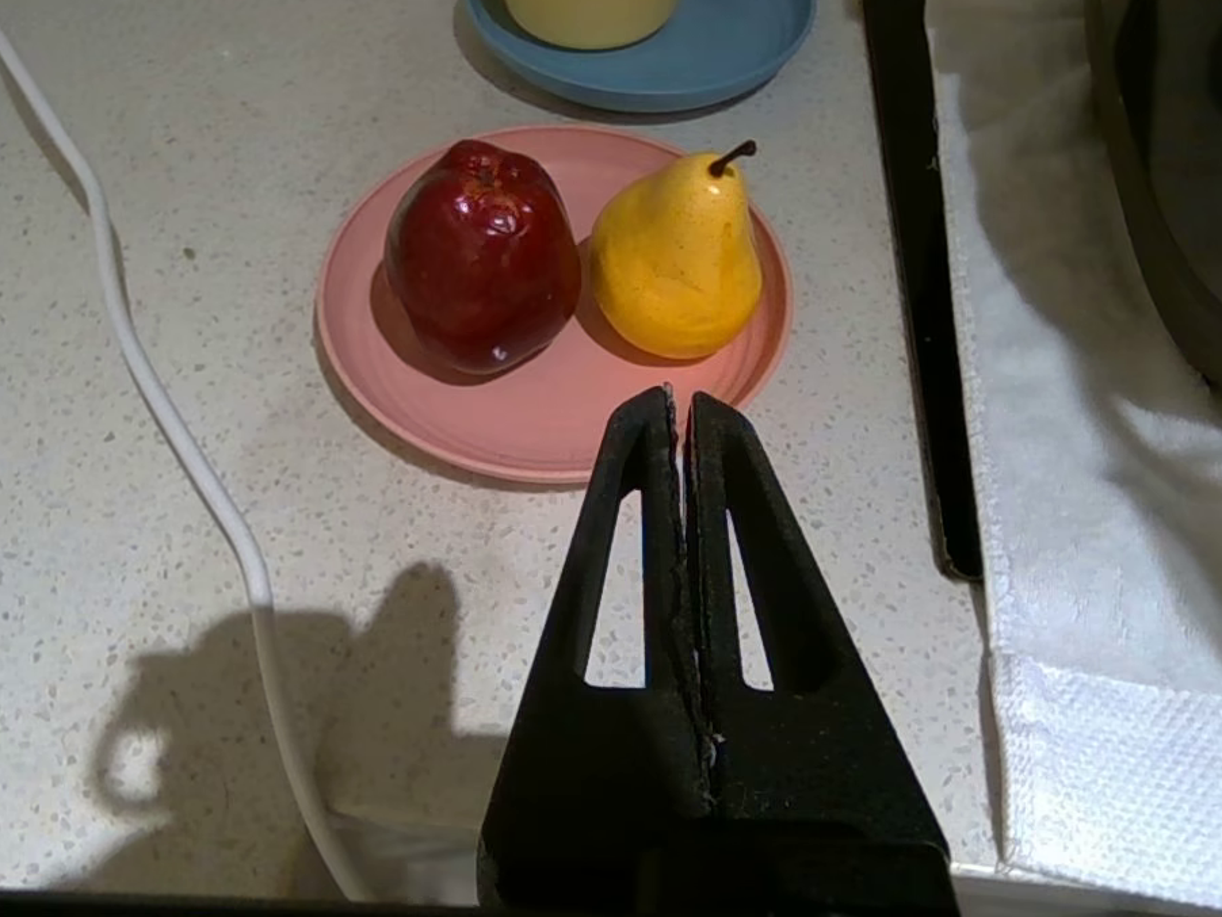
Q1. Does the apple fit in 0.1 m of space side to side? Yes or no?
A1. Yes

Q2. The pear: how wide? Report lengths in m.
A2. Approximately 0.062 m

